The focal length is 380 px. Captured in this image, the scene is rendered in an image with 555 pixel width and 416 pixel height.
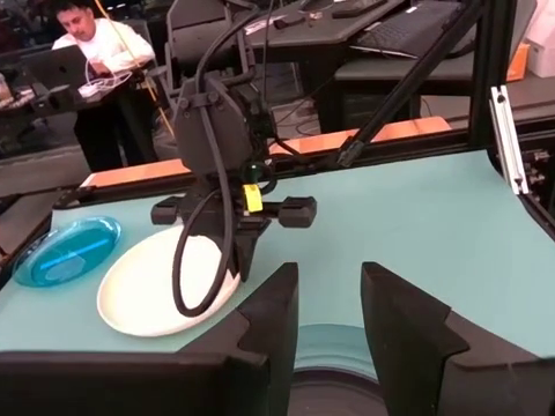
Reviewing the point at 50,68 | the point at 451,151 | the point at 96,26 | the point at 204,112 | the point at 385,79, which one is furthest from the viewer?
the point at 96,26

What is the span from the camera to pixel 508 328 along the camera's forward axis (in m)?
0.328

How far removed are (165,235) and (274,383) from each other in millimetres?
500

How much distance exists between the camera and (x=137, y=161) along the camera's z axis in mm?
2449

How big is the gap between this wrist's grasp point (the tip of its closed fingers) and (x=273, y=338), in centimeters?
4.8

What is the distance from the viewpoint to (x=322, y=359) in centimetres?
32.2

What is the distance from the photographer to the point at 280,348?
66mm

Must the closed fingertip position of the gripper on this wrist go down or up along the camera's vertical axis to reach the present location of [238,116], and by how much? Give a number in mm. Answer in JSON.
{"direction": "up", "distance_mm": 93}

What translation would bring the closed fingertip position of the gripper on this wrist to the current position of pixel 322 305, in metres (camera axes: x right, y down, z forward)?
(0.033, 0.084, 0.287)

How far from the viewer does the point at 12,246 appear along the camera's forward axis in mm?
2359

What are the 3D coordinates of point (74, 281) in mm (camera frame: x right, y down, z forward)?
(-280, 101, 524)

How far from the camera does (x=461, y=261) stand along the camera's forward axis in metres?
0.401

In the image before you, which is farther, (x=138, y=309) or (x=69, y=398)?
(x=138, y=309)

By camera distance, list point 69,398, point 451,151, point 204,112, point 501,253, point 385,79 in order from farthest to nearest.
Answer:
point 385,79 → point 451,151 → point 501,253 → point 204,112 → point 69,398

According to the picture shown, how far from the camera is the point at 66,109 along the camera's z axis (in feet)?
5.920

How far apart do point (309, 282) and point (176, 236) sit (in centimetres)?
21.8

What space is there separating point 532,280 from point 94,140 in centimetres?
255.4

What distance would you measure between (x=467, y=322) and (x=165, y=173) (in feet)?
2.323

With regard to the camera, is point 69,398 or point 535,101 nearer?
point 69,398

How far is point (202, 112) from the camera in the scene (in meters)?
0.298

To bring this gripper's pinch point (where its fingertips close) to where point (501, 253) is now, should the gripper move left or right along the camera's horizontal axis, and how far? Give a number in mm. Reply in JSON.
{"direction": "right", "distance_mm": 232}

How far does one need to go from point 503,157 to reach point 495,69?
0.388ft

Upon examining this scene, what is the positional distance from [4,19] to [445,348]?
4162 mm

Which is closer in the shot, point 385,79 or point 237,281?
point 237,281

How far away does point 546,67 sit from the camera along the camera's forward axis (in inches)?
103.75

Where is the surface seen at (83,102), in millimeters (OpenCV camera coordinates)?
(-896, -490, 1767)

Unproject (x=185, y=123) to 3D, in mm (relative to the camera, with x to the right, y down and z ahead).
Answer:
(-73, -68, 304)
